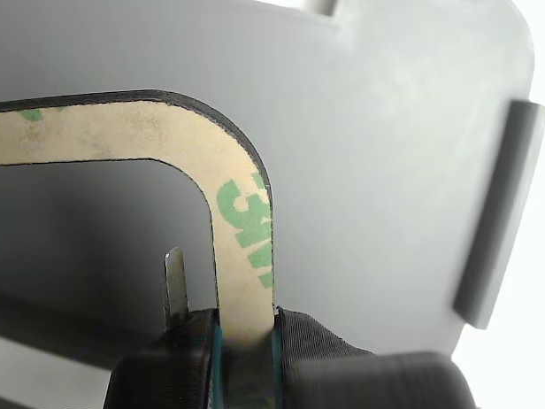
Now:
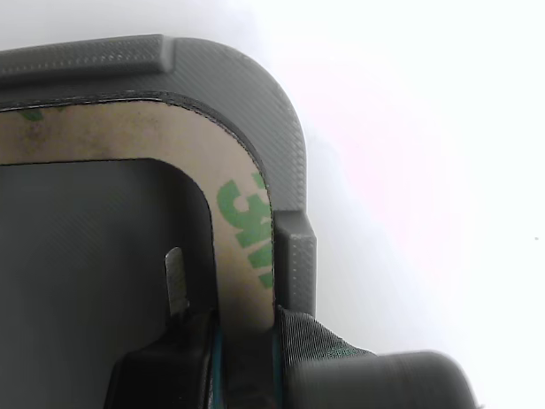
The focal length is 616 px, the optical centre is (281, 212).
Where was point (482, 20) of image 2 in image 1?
out of view
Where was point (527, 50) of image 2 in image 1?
out of view
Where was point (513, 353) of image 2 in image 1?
out of view
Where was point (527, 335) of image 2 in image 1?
out of view
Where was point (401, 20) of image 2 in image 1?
out of view
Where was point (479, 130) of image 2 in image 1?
out of view
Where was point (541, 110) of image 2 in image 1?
out of view
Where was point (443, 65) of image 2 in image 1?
out of view
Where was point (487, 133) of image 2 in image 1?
out of view
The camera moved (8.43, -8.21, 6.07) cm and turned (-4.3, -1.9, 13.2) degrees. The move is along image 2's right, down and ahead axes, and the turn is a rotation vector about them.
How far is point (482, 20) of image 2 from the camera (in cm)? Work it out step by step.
Same point in image 1: out of view, so can't triangulate
Depth by eye: about 19.9 cm
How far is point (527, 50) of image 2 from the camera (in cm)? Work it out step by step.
Same point in image 1: out of view, so can't triangulate
Depth by eye: about 20.3 cm
